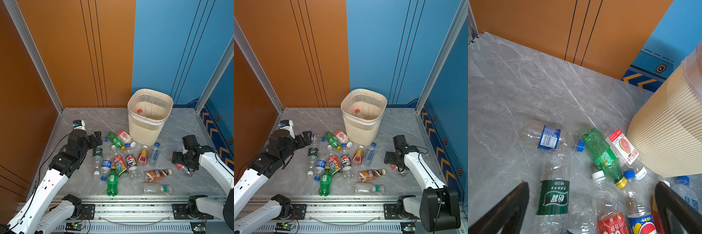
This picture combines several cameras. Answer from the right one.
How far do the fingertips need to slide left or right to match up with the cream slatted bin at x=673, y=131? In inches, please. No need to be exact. 7 in to the right.
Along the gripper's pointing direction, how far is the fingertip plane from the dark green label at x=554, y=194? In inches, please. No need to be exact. Approximately 4 in.
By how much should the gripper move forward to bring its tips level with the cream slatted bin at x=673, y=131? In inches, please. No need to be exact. Approximately 7 in.
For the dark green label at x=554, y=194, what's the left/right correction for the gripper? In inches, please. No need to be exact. 3 in to the left.
